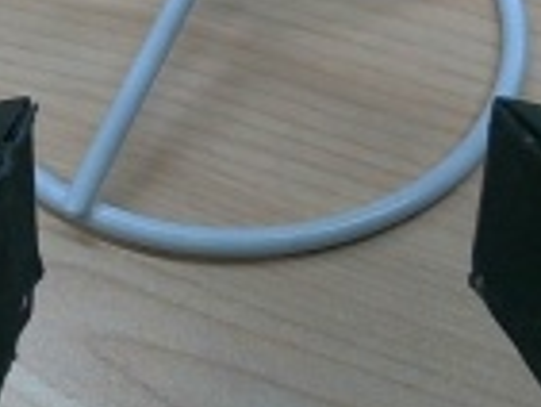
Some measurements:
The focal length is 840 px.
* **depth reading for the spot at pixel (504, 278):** 10.1 centimetres.
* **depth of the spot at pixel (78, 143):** 17.7 centimetres.
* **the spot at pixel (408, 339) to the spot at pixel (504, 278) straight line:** 6.0 centimetres.
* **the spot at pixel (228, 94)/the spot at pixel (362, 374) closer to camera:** The spot at pixel (362, 374).
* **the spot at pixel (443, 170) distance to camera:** 17.2 centimetres.
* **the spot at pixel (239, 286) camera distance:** 16.2 centimetres.
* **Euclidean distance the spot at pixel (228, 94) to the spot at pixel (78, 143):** 3.5 centimetres.
